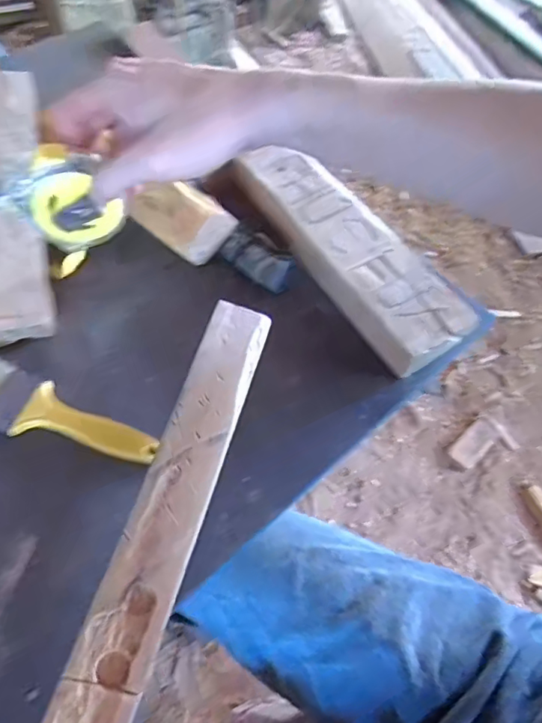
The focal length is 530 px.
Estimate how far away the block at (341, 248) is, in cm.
48.1
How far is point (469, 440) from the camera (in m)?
1.175
